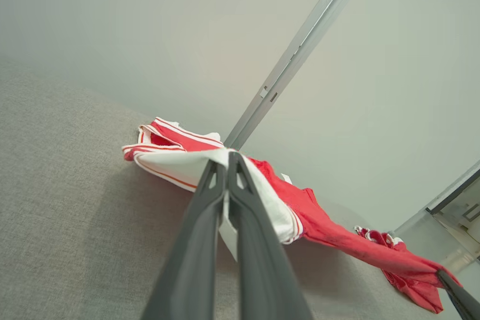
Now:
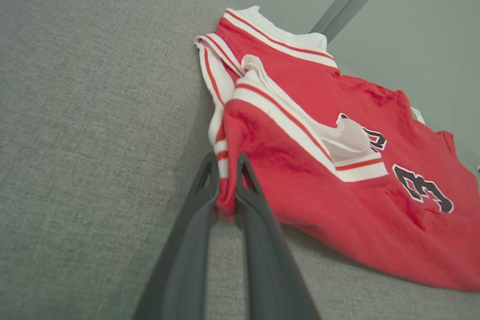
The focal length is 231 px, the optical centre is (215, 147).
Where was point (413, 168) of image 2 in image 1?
hidden
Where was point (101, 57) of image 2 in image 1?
[64, 163]
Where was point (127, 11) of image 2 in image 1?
[83, 133]
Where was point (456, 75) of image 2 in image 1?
[340, 161]
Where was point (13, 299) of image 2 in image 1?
[1, 290]
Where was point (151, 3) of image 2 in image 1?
[100, 127]
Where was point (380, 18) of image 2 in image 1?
[276, 125]
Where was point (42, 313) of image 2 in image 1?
[16, 298]
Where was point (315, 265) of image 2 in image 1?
hidden
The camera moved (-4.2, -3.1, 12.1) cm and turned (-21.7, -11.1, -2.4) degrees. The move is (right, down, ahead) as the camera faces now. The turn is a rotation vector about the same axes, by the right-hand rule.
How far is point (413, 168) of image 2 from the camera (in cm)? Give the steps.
Match in image 1: hidden, so can't triangulate
Depth by eye: about 24.9 cm
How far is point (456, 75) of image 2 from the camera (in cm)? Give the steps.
Match in image 1: (340, 161)
Lens distortion: too large to triangulate
Depth by eye: about 65.2 cm
